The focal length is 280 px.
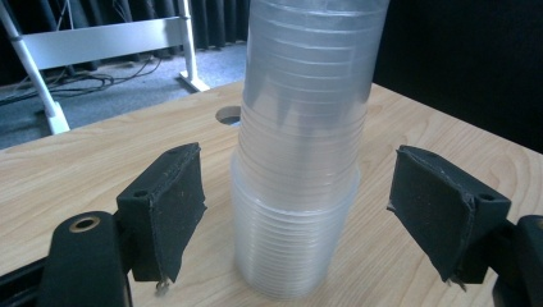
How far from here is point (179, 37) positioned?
1.564 m

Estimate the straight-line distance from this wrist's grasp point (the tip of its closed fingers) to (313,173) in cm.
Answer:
1.3

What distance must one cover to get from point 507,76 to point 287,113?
3.676 feet

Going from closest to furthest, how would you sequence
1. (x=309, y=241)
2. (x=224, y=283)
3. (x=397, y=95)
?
(x=309, y=241), (x=224, y=283), (x=397, y=95)

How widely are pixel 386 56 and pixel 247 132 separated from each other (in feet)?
4.223

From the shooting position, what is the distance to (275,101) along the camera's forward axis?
11.0 centimetres

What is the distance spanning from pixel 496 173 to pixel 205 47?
85.82 inches

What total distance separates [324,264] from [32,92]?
6.500ft

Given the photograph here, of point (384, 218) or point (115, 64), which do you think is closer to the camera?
point (384, 218)

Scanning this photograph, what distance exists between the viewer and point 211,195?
0.841ft

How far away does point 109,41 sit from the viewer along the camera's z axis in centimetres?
135.0

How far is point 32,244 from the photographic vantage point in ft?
0.681

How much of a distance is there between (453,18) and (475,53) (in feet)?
0.467

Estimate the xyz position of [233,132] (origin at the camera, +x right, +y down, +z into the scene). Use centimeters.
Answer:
(-4.4, -2.6, 33.7)

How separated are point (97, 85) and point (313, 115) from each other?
6.313 ft

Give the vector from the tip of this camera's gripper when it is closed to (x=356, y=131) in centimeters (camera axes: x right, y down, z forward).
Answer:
(2.9, -1.7, 1.5)

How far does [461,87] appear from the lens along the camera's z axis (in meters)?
1.022

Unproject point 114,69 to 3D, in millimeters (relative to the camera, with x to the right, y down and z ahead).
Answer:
(-1038, -559, 1837)

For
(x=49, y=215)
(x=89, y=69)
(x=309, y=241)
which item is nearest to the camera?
(x=309, y=241)

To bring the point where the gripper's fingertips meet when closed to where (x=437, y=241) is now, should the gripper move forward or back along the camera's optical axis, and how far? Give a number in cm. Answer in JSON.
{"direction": "back", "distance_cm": 3.4}

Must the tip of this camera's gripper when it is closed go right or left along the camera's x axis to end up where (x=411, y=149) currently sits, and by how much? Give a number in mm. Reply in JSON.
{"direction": "right", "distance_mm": 38}

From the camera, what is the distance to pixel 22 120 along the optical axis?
135.9 centimetres

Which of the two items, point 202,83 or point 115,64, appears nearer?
point 202,83

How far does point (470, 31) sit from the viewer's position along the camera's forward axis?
93.1cm

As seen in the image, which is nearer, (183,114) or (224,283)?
(224,283)

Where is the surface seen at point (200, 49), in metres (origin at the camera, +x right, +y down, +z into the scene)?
(-0.546, -0.817, 2.164)

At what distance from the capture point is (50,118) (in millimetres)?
1323
